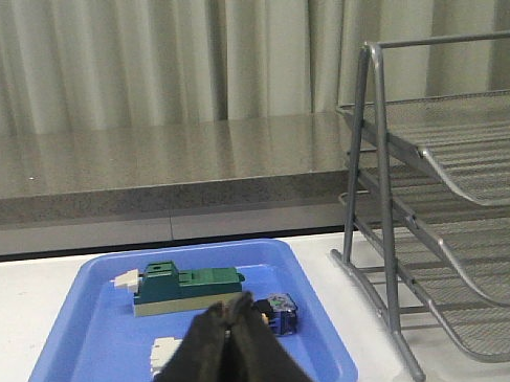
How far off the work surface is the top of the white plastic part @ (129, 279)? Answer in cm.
4.3
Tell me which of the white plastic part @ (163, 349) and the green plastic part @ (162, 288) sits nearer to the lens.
white plastic part
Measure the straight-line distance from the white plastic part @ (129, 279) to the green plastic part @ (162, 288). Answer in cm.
3.9
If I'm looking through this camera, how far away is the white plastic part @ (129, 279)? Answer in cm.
55.8
